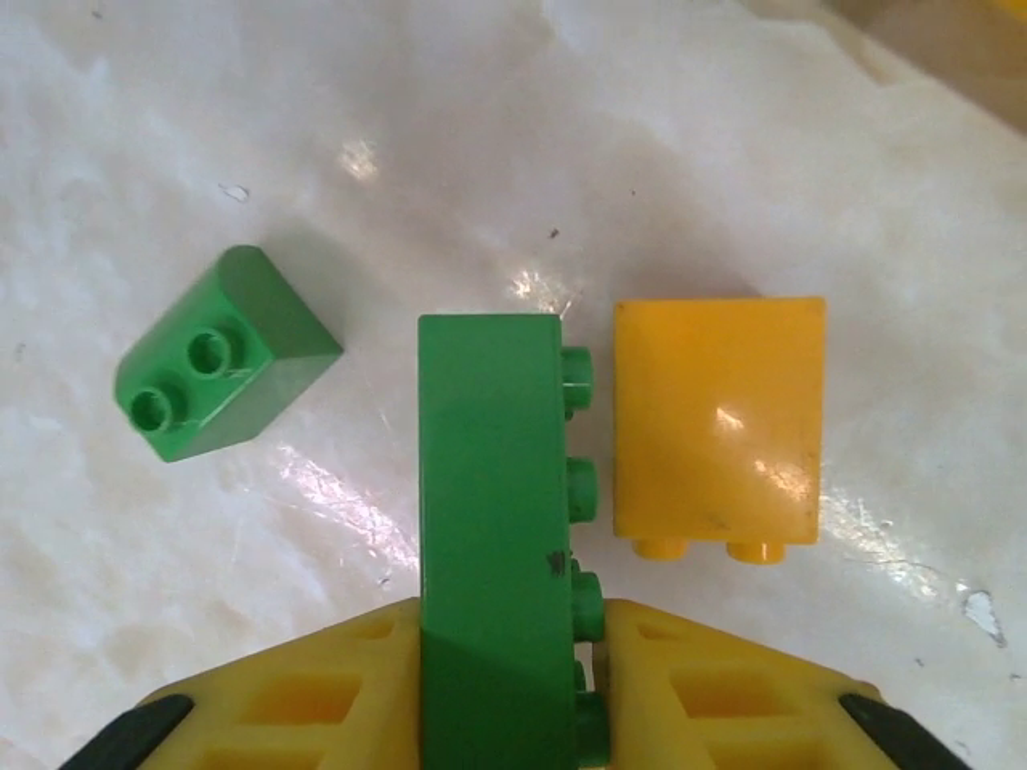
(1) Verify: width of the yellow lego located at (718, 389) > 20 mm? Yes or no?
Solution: Yes
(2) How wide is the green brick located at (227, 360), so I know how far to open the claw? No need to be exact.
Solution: 42 mm
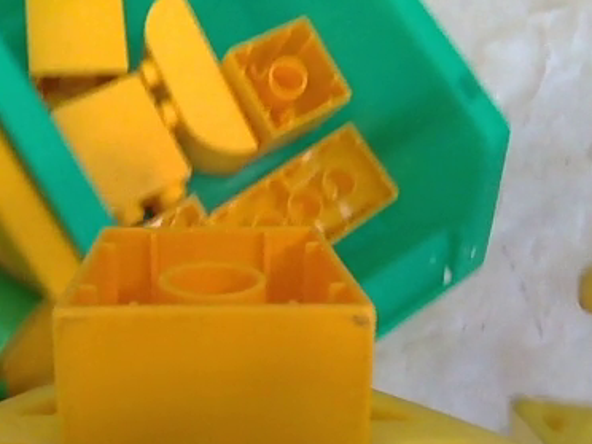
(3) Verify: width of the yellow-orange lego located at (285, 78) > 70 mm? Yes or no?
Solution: No
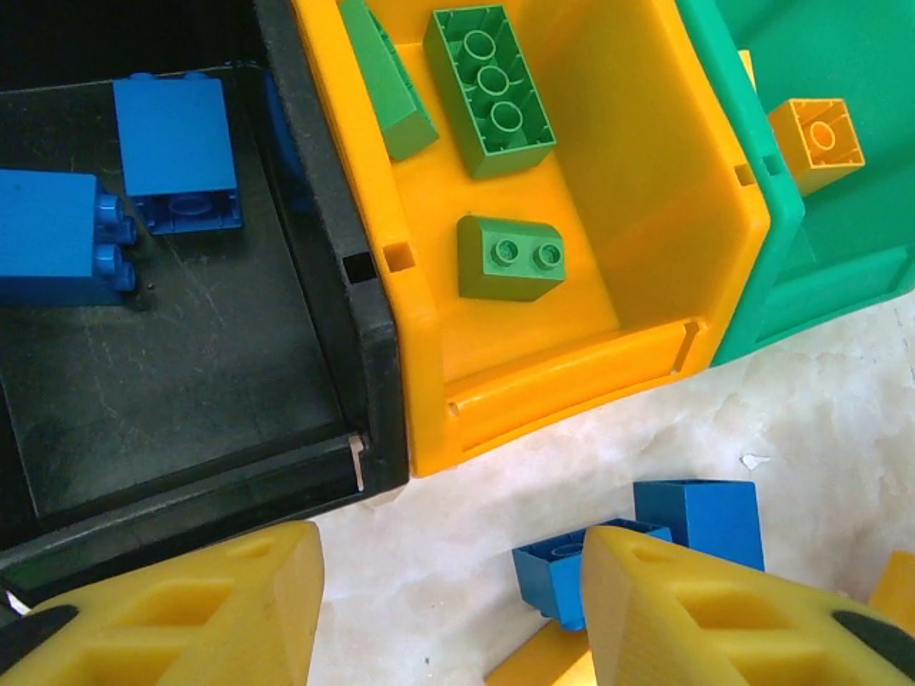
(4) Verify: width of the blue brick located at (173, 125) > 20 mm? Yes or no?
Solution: Yes
